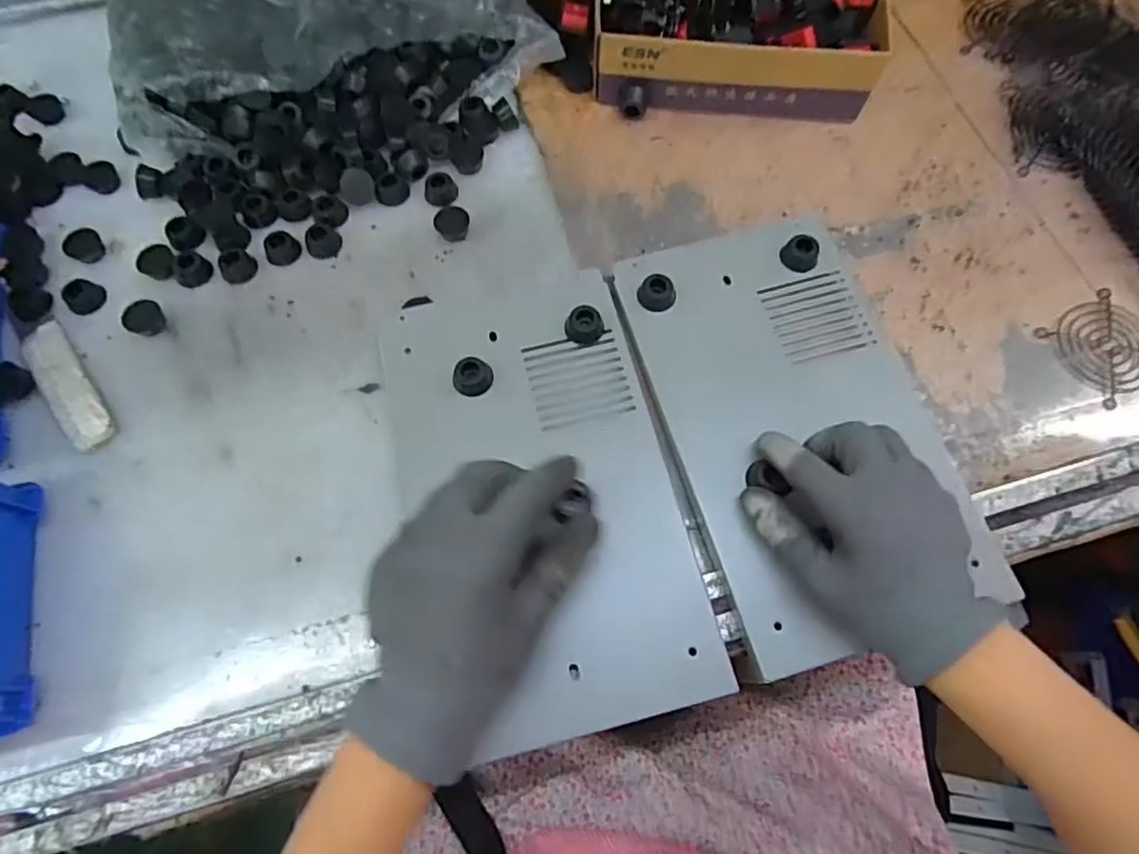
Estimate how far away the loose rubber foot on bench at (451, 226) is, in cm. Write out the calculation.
Edges: (451, 204), (451, 242)
Physical size ≈ 2.7 cm
Size in the image = 242 - 204 = 38 px
Focal length ≈ 640 px
Depth = focal length * physical size / size in the image = 640 * 2.7 / 38 = 45.5 cm
